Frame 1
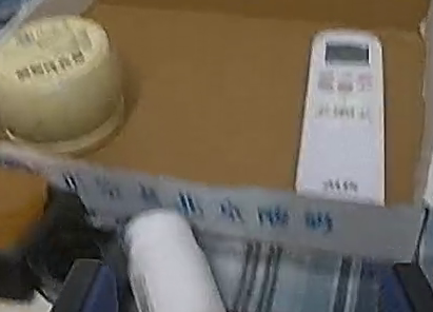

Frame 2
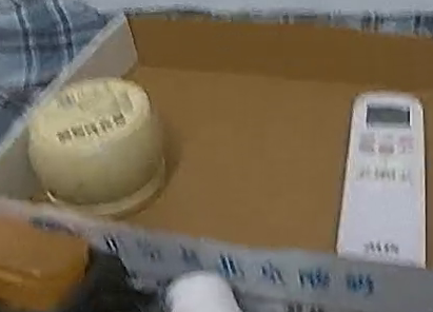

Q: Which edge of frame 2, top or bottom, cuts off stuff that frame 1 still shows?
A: bottom
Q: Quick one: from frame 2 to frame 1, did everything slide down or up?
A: up
